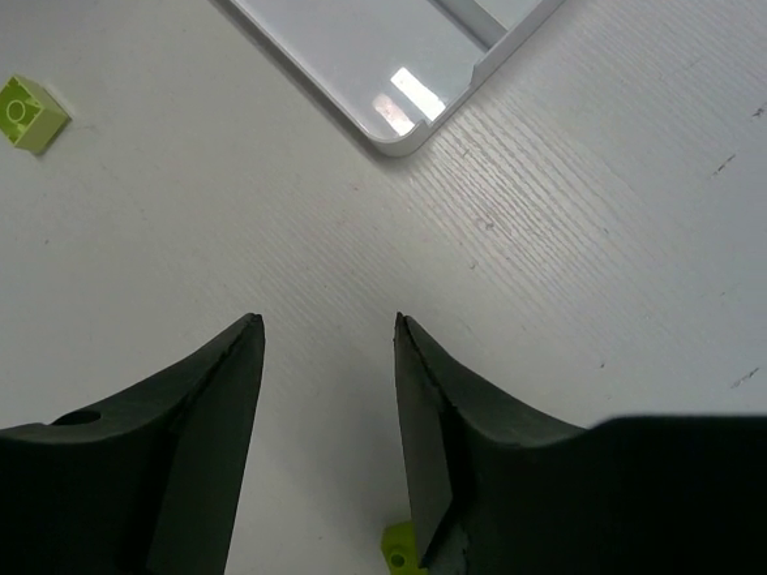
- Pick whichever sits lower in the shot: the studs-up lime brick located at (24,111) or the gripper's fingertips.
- The gripper's fingertips.
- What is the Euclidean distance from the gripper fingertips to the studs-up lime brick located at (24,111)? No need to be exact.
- Approximately 27 cm.
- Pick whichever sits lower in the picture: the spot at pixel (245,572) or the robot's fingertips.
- The spot at pixel (245,572).
